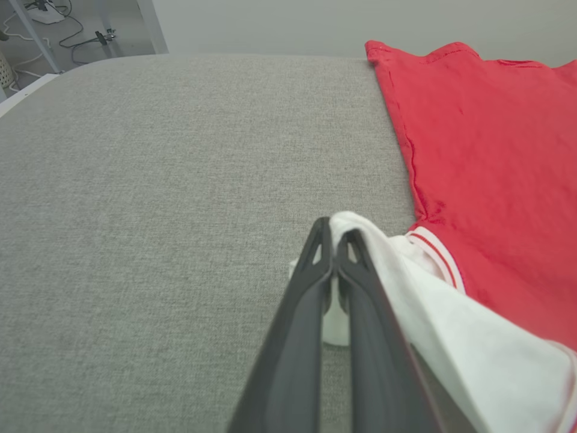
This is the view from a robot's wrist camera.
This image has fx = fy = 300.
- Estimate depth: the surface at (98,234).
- 0.192 m
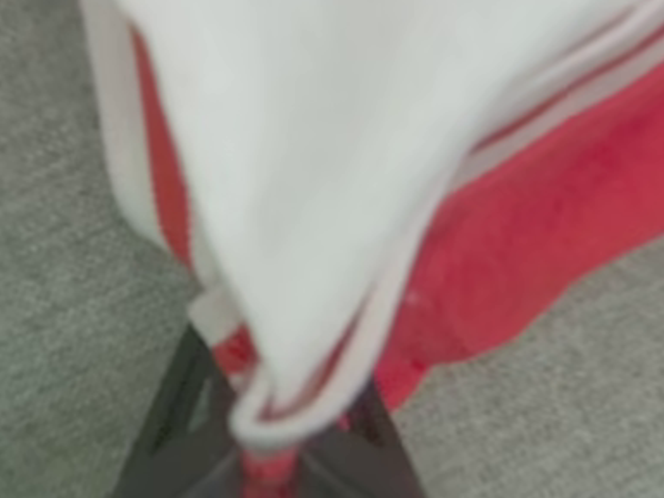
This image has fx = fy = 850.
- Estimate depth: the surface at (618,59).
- 0.104 m
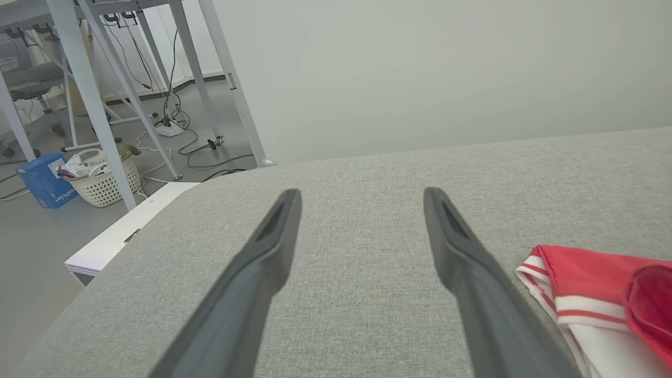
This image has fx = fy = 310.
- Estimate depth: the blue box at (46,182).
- 1.322 m
